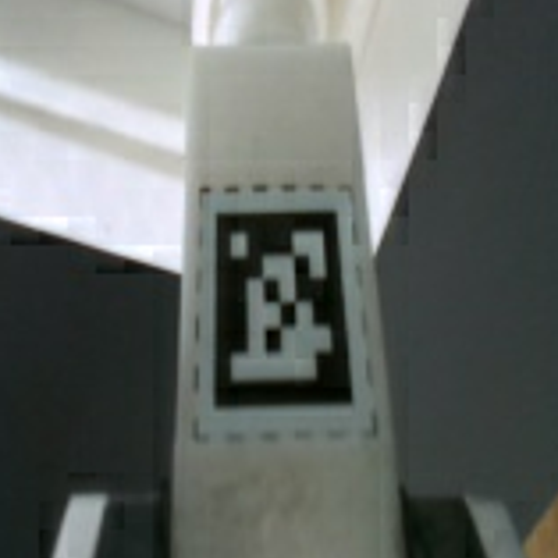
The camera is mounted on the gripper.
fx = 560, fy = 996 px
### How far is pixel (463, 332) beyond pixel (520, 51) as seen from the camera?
Roughly 5.2 cm

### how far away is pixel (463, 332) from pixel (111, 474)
Roughly 15.3 cm

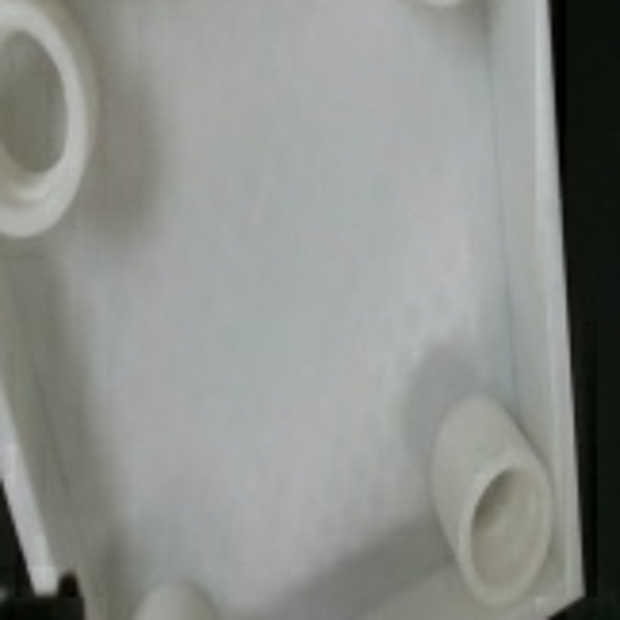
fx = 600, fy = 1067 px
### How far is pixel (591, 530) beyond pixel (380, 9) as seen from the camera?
Roughly 6.0 cm

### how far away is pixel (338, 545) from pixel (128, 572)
Roughly 7.4 cm

